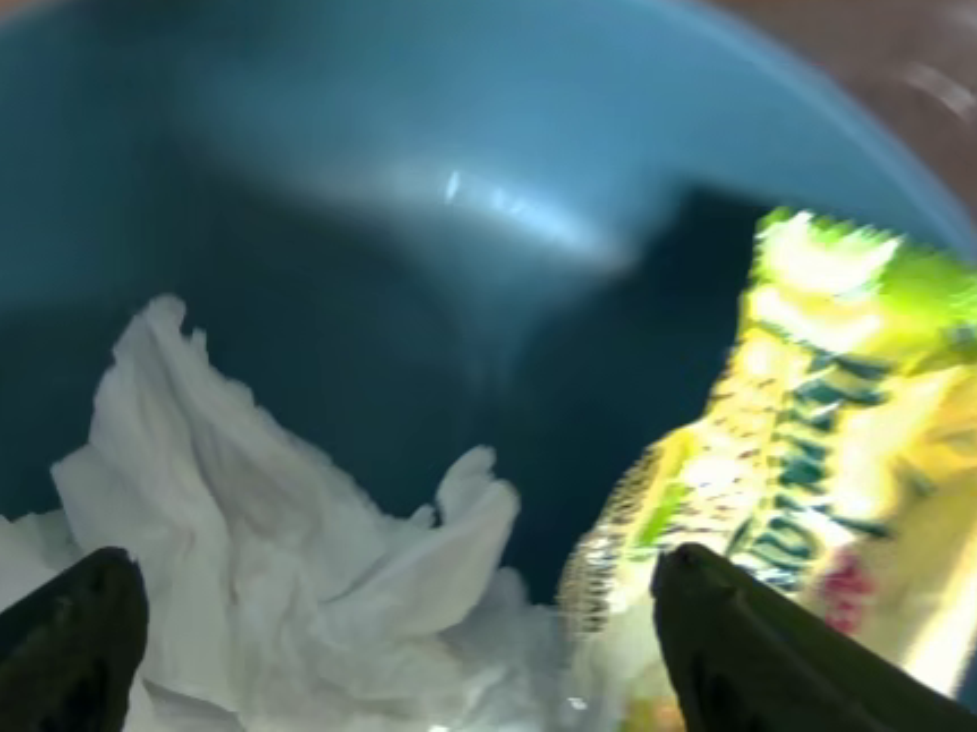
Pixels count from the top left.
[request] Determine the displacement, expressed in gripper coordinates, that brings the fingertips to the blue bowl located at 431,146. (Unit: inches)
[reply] Go 0.3 in to the right, 1.7 in up and 2.3 in forward.
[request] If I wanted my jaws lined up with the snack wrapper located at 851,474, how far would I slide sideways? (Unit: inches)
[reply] That's 2.6 in to the right.
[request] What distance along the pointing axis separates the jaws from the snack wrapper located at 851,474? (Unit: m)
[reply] 0.013 m ahead.
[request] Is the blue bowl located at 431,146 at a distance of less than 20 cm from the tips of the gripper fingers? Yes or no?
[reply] Yes.
